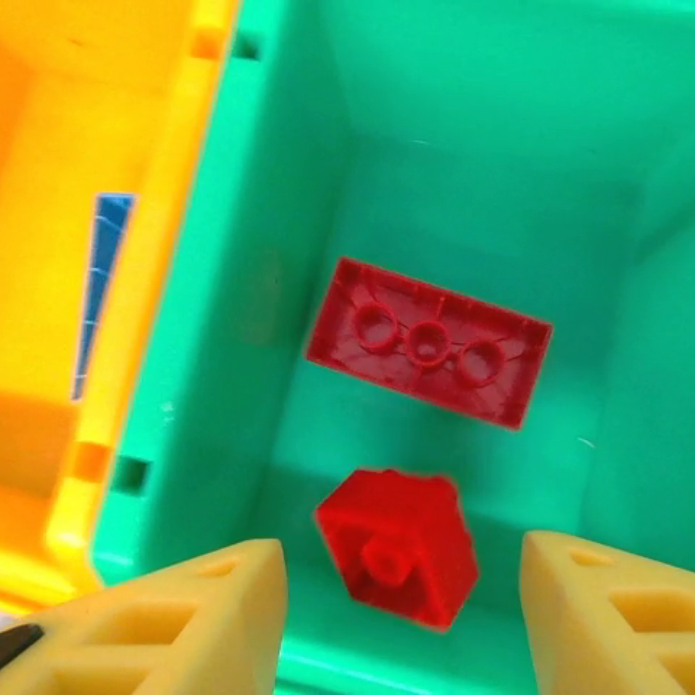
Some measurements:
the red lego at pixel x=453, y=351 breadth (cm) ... 3
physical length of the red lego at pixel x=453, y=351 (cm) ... 6
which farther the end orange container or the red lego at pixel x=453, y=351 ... end orange container
